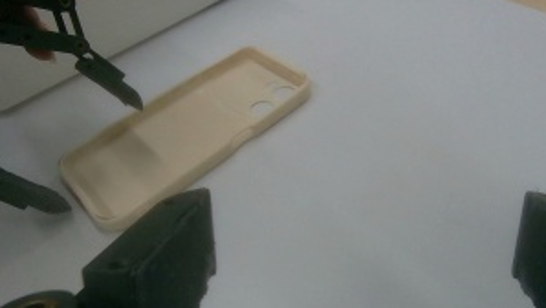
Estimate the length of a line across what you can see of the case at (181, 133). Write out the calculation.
Physical size ≈ 17.2 cm
Edges: (79, 201), (289, 63)
Size in pixels = sqrt((289 - 79)^2 + (201 - 63)^2) = 251 px
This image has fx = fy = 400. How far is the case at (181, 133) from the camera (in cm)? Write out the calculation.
Depth = focal length * physical size / size in pixels = 400 * 17.2 / 251 = 27.4 cm
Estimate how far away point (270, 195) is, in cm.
23.8
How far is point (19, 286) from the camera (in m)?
0.215
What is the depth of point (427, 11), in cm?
34.5
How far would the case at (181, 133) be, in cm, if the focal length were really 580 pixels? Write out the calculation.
Depth = focal length * physical size / size in pixels = 580 * 17.2 / 251 = 39.7 cm
